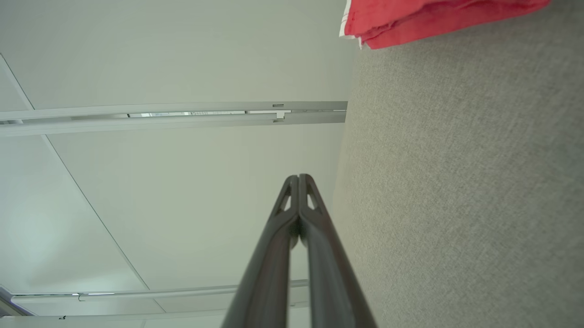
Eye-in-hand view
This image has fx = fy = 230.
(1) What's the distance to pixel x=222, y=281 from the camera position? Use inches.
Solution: ~40.2 inches.
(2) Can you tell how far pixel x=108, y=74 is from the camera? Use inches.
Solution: ~22.7 inches.
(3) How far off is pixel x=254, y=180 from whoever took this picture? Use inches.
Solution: ~30.0 inches.
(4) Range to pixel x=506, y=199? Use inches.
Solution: ~4.8 inches.
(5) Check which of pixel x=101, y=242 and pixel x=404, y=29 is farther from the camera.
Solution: Pixel x=101, y=242.
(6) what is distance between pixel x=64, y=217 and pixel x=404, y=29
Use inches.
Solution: ~43.9 inches.
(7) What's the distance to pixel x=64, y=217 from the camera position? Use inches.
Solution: ~30.0 inches.
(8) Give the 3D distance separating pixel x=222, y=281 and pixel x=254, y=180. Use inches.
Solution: ~23.0 inches.
